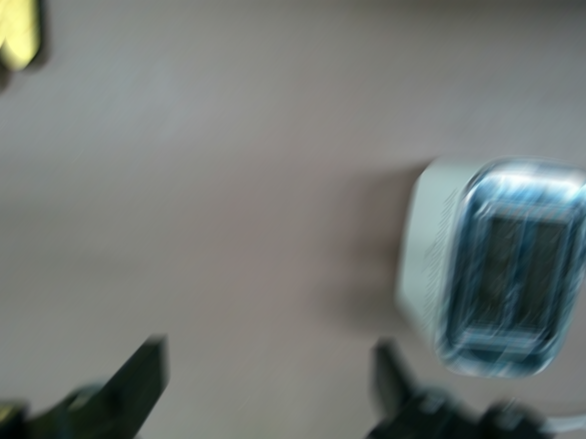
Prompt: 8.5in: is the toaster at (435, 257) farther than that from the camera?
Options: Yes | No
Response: Yes

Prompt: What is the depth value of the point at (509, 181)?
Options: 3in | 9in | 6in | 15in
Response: 15in

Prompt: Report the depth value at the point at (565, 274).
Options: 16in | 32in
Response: 16in

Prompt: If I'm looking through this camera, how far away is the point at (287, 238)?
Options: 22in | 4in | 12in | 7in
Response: 22in

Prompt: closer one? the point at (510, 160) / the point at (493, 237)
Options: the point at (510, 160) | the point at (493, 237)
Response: the point at (493, 237)

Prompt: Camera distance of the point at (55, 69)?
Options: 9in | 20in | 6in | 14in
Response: 20in

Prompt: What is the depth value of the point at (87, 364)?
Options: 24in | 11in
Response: 24in

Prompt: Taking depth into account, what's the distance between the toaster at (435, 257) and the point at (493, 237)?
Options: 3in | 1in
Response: 3in

